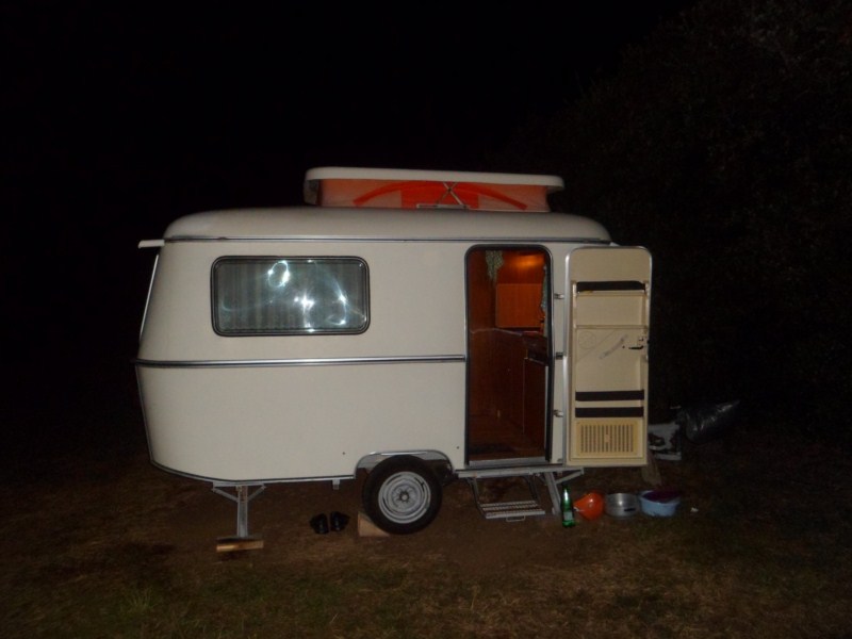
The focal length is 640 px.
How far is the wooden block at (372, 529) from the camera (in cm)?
447.9
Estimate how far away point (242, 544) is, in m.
4.222
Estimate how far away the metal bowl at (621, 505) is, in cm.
490.4
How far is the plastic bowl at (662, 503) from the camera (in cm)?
490.1
